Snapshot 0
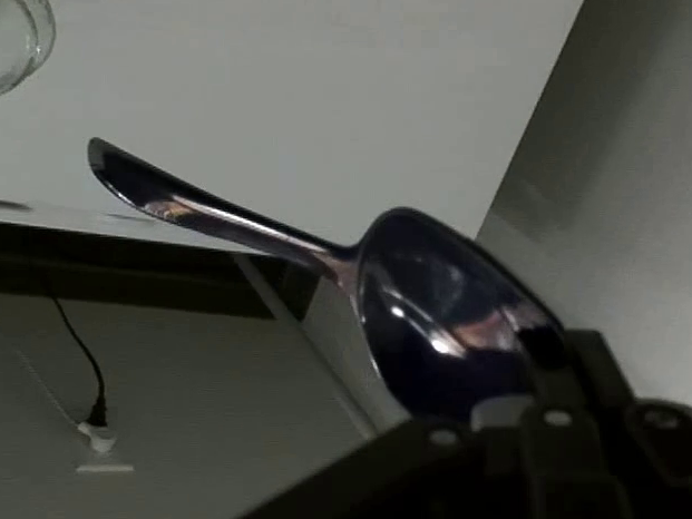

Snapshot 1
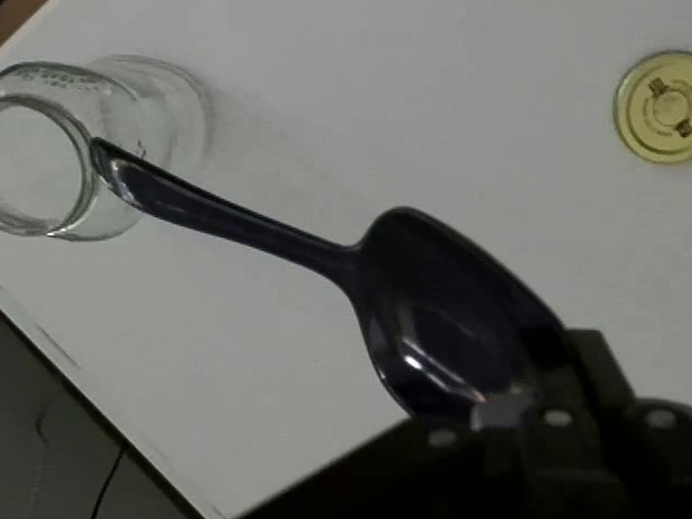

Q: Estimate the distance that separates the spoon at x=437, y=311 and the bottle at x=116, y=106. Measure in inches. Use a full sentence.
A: A straight line from the spoon at x=437, y=311 to the bottle at x=116, y=106 would be 11.0 in long.
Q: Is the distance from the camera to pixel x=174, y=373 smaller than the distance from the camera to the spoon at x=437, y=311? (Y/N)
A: N
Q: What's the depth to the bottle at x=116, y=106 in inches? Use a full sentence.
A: In camera coordinates, the bottle at x=116, y=106 has a depth of 16.2 in.
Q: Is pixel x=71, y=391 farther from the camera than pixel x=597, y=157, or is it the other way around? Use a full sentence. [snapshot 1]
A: When pixel x=71, y=391 and pixel x=597, y=157 are compared by camera distance, the farther is pixel x=71, y=391.
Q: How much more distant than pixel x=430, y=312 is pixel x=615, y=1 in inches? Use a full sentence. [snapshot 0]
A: Taking pixel x=430, y=312 as the reference, pixel x=615, y=1 is farther away by 27.6 in.
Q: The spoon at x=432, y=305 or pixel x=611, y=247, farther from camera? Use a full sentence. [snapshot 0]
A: Comparing how far the spoon at x=432, y=305 and pixel x=611, y=247 are from the camera, the farther is pixel x=611, y=247.
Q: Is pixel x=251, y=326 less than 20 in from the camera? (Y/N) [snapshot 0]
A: N
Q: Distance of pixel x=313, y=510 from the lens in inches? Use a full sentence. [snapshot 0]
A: From where the picture was taken, pixel x=313, y=510 is about 4.0 in away.
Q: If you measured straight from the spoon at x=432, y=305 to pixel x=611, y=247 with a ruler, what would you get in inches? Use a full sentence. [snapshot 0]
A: distance from the spoon at x=432, y=305 to pixel x=611, y=247 is roughly 29.5 in
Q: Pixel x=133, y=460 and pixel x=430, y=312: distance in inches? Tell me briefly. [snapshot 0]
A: Straight-line distance, pixel x=133, y=460 to pixel x=430, y=312: 36.3 in.
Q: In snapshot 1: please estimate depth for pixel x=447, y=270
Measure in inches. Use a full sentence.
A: Along the camera's viewing axis, pixel x=447, y=270 is 7.1 in out.
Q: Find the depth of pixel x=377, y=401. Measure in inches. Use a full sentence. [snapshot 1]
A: Measured from the camera, pixel x=377, y=401 is 22.3 in away.
